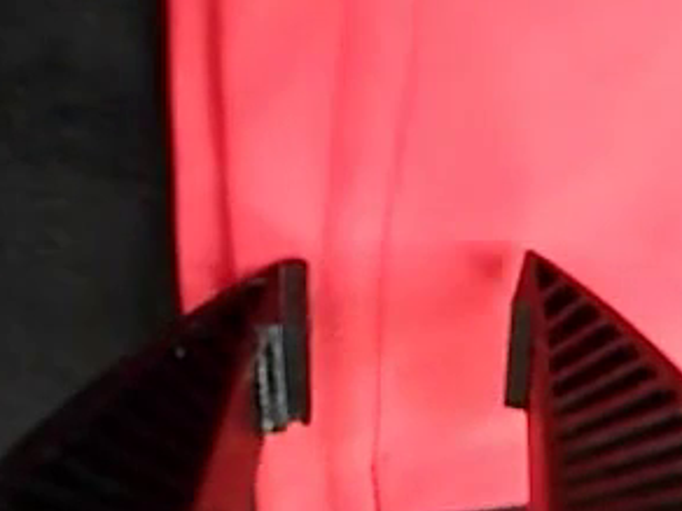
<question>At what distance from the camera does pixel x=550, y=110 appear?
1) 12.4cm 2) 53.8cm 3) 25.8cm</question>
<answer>1)</answer>
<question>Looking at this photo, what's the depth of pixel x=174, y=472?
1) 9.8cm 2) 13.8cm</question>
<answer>1)</answer>
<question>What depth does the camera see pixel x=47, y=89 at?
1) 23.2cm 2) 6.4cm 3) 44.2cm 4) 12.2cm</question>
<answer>4)</answer>
